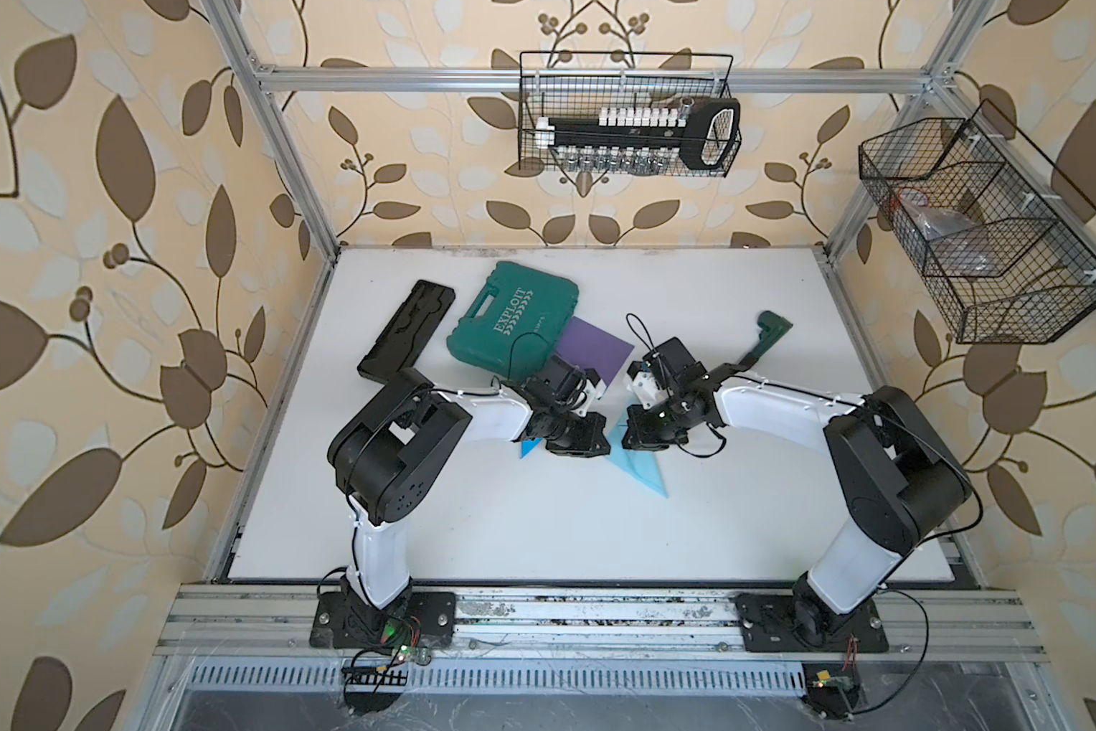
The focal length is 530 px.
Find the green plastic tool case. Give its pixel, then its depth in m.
(516, 324), 1.036 m
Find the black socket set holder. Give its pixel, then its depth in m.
(700, 133), 0.856 m
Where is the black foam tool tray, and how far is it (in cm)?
(397, 350), 103.6 cm
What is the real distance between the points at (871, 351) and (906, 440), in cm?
70.8
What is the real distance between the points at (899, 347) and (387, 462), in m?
1.022
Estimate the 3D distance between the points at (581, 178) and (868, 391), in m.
0.696
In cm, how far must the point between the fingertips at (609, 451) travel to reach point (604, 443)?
2.5
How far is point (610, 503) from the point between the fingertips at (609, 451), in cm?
8.7
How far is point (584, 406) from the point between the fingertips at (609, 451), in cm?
11.1
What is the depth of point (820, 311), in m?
1.110
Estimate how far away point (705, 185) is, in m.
1.138
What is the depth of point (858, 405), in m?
0.517
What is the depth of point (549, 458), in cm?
87.7
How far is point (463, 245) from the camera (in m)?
1.264
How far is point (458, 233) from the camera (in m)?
1.243
